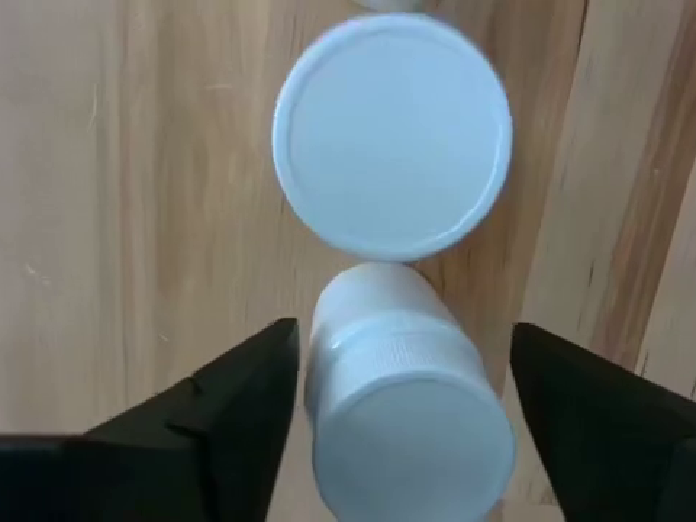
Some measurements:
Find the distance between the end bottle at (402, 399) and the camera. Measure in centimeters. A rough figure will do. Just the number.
7
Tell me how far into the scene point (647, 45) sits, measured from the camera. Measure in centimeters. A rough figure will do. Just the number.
13
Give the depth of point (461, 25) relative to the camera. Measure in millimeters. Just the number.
130
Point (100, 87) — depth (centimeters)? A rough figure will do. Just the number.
13
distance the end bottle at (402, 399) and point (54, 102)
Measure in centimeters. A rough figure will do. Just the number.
13
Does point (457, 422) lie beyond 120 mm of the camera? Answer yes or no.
no
